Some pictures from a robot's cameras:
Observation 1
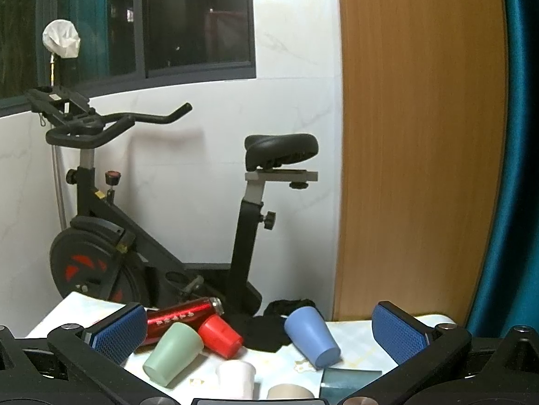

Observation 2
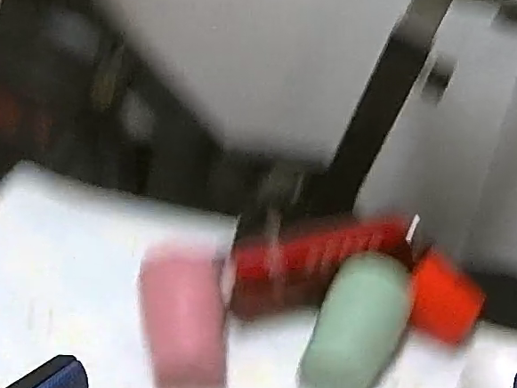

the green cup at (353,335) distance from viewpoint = 49.2 cm
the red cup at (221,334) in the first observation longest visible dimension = 8.3 cm
